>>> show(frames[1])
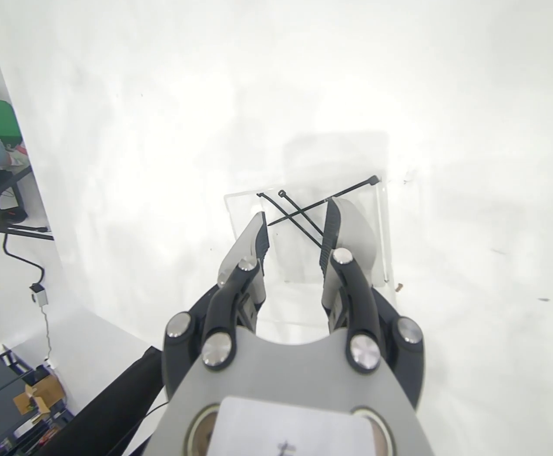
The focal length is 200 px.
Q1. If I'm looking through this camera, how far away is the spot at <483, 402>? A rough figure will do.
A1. 137 millimeters

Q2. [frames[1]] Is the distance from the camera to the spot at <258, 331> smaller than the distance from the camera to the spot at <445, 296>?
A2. Nope

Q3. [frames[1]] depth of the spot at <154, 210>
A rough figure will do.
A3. 220 millimeters

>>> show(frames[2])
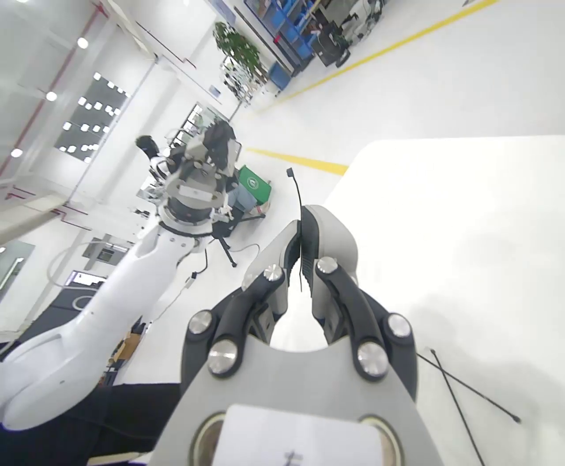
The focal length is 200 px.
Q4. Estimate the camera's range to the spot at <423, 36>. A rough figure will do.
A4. 1771 millimeters

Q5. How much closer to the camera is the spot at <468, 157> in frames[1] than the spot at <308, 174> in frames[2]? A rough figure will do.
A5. 2002 millimeters

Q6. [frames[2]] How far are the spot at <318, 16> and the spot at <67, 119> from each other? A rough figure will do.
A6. 6625 millimeters

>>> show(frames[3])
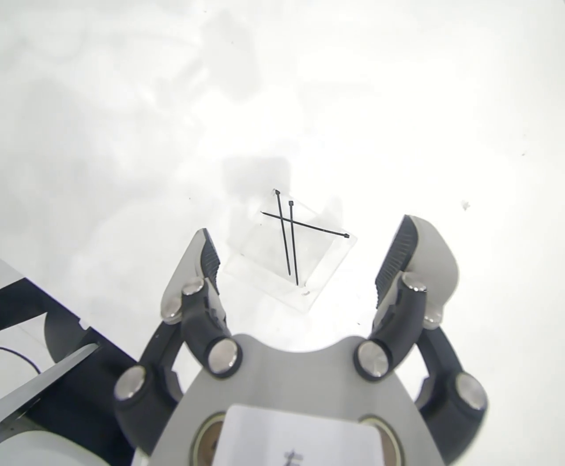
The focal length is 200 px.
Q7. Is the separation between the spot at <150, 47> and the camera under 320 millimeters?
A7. Yep

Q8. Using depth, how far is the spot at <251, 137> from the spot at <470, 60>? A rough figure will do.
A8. 231 millimeters

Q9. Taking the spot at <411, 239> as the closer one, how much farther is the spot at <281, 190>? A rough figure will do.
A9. 121 millimeters

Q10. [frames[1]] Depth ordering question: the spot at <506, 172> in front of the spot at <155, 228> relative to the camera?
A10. Yep

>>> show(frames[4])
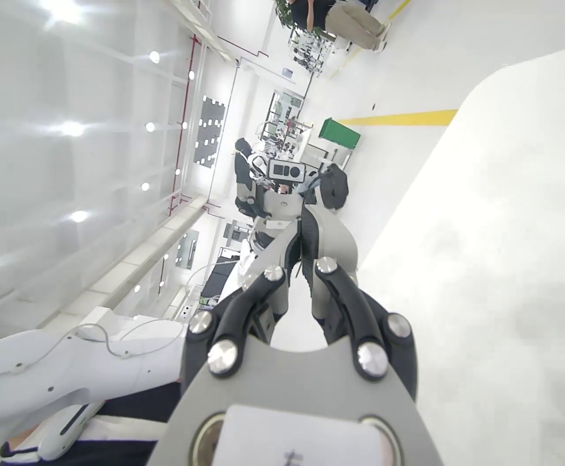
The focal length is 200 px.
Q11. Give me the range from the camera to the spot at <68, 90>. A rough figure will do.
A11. 3446 millimeters

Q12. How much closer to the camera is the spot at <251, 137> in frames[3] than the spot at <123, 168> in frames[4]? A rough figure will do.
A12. 4740 millimeters

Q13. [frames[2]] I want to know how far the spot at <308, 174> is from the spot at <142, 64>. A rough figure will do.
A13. 6613 millimeters

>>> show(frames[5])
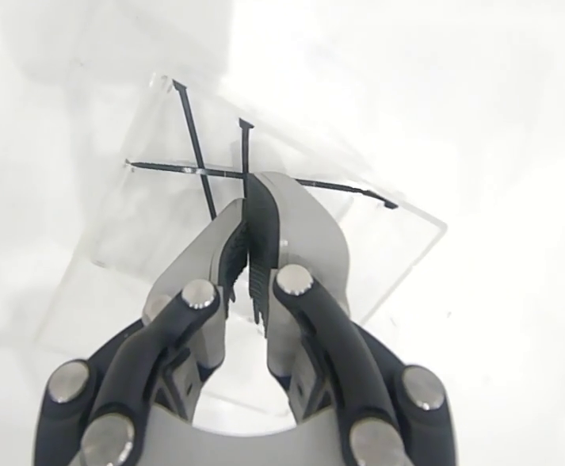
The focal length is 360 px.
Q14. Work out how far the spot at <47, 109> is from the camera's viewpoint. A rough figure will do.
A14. 109 millimeters

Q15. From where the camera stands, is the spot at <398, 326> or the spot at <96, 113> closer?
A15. The spot at <96, 113>

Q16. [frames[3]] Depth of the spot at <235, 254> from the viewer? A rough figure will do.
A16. 223 millimeters

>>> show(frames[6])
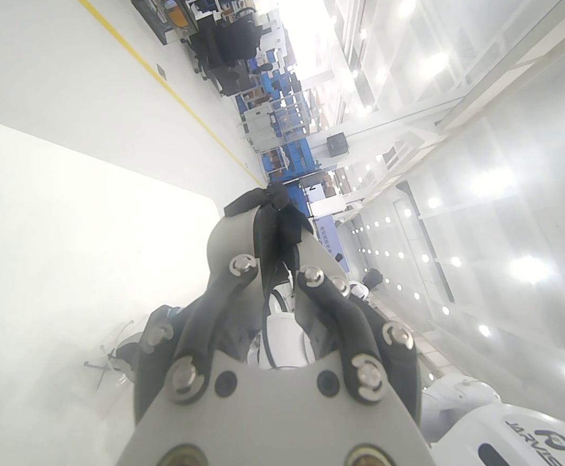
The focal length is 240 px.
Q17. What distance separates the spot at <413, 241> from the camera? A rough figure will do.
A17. 6442 millimeters

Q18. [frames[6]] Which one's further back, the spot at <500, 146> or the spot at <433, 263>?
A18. The spot at <433, 263>

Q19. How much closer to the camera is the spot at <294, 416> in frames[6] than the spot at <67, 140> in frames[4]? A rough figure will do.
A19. 3602 millimeters

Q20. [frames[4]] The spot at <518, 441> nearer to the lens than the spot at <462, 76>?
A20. Yep

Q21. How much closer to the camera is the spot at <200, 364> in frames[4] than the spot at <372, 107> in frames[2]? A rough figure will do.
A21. 1774 millimeters

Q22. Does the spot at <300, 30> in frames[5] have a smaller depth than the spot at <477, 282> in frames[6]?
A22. Yep

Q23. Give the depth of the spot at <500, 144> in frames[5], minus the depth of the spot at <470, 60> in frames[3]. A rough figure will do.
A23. -47 millimeters

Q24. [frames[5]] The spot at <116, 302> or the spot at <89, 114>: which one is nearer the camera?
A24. The spot at <89, 114>

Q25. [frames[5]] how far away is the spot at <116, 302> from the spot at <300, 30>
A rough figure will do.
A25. 134 millimeters

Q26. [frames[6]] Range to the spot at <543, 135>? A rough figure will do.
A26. 3371 millimeters

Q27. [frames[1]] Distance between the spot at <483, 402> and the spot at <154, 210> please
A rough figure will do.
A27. 327 millimeters

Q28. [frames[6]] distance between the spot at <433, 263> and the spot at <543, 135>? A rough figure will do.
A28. 3430 millimeters

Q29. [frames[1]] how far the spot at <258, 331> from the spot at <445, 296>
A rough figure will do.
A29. 170 millimeters

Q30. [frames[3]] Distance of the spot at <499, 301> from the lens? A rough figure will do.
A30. 243 millimeters

